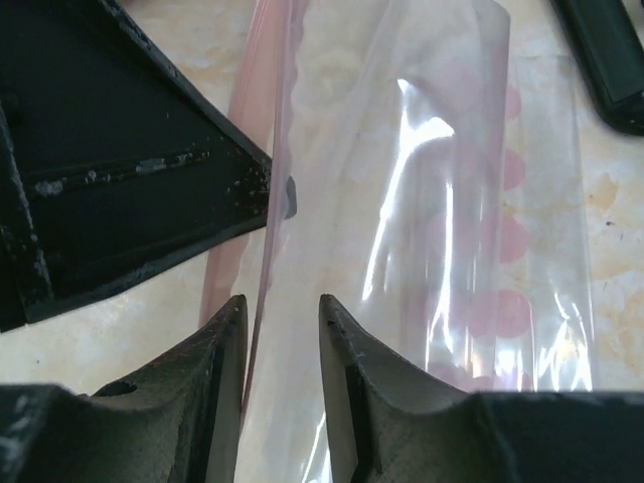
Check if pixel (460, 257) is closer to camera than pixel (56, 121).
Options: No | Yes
No
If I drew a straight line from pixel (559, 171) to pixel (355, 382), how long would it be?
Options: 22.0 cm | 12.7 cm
22.0 cm
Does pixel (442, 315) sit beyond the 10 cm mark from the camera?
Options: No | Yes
Yes
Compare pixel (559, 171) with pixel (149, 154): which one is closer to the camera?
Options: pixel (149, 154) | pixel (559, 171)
pixel (149, 154)
